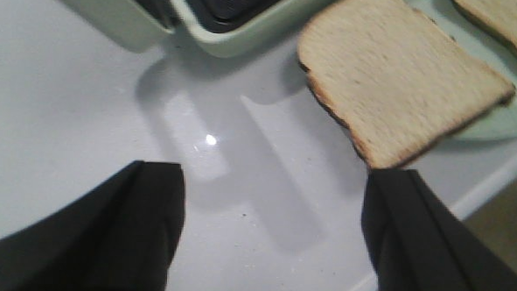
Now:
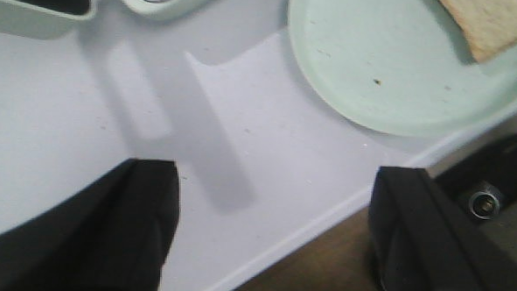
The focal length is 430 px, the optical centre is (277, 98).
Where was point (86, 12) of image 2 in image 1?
[165, 31]
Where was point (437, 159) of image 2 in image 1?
[515, 175]
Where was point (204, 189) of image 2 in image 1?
[264, 227]
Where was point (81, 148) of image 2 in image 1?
hidden
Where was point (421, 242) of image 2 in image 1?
on the gripper
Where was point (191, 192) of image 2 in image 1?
[249, 231]
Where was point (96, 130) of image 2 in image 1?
hidden
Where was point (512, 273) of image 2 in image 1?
on the gripper
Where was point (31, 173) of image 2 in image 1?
hidden
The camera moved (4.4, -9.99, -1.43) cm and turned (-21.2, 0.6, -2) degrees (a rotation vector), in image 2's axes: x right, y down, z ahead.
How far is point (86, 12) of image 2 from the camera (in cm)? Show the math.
Same point in image 1: (165, 31)
Lens distortion: small
Without the rotation = (165, 31) rotated by (21.2, -0.6, 2) degrees = (149, -156)
Disparity in y = -156 - 12 = -168 px
Pixels from centre = -156 - 98 = -254 px
Depth = (focal length × move down - pixels from centre × move ahead) / disparity = (430 × (-9.99) - (-254) × (-1.43)) / (-168) = (-4295.7 - 363.22) / (-168) = -4658.92 / (-168) = 27.7 cm
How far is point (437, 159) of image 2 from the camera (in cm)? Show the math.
Same point in image 1: (515, 175)
Lens distortion: small
Without the rotation = (515, 175) rotated by (21.2, -0.6, 2) degrees = (509, 22)
Disparity in y = 22 - 159 = -137 px
Pixels from centre = 22 - 98 = -76 px
Depth = (focal length × move down - pixels from centre × move ahead) / disparity = (430 × (-9.99) - (-76) × (-1.43)) / (-137) = (-4295.7 - 108.68) / (-137) = -4404.38 / (-137) = 32.1 cm
